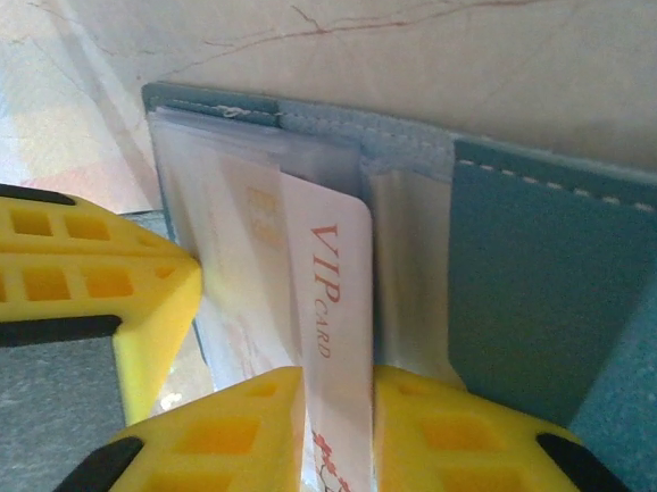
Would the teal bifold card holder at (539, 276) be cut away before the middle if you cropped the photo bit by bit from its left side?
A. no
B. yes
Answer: A.
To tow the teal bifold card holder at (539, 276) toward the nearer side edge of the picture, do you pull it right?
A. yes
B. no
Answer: A.
